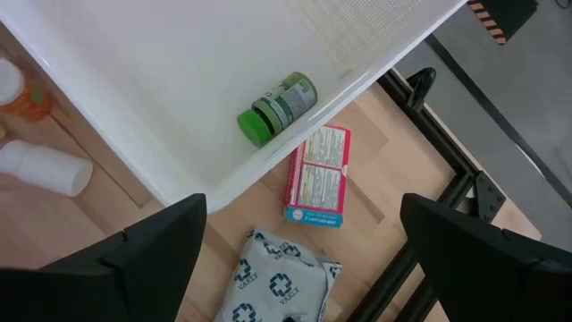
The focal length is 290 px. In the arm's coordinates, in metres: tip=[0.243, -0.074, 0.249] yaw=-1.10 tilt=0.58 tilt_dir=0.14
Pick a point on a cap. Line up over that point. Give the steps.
Cap: at (255, 129)
Going straight down, the gripper lands at: (249, 214)
Offset right in the image: about 0.000 m
Offset up in the image: about 0.097 m
Image right, in the arm's axes = (cos(yaw), sin(yaw)) = (cos(-1.10), sin(-1.10)) = (0.454, -0.891)
Image up, in the arm's axes = (-sin(yaw), cos(yaw)) = (0.891, 0.454)
Move = offset right * image right + offset up * image up = 0.000 * (0.454, -0.891) + 0.097 * (0.891, 0.454) = (0.086, 0.044) m
Target = tip + move = (0.243, -0.074) + (0.086, 0.044) = (0.329, -0.030) m
Length of the move = sqrt(0.086^2 + 0.044^2) = 0.097 m
Lined up to begin with (within 0.02 m)? 0.097 >= 0.02, so no
